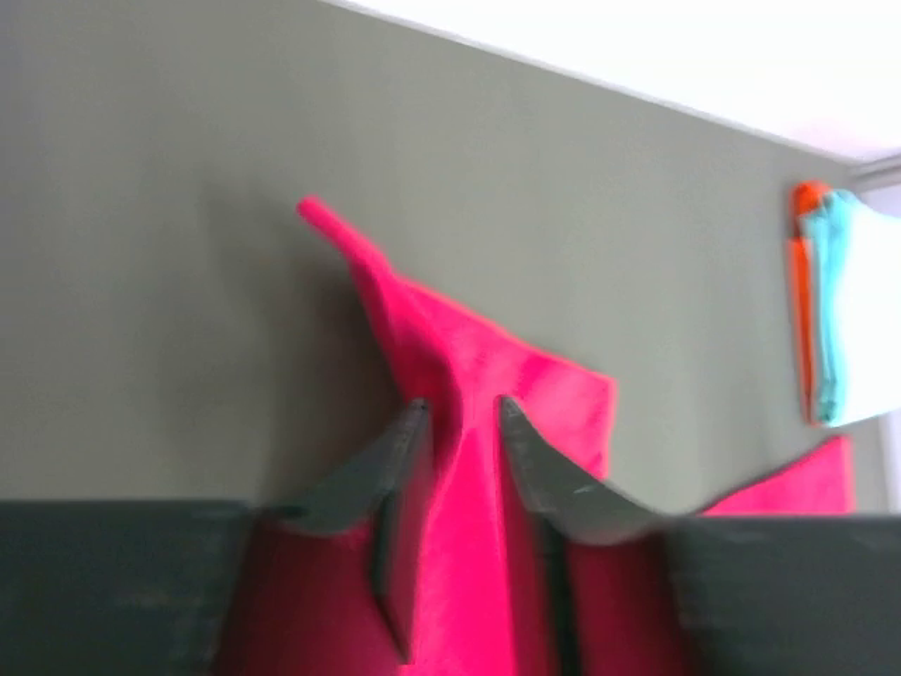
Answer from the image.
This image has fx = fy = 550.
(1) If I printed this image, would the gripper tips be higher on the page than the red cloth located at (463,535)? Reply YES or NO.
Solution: YES
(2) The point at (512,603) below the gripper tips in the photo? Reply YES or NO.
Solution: YES
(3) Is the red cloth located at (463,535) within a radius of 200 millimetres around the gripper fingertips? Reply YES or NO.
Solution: YES
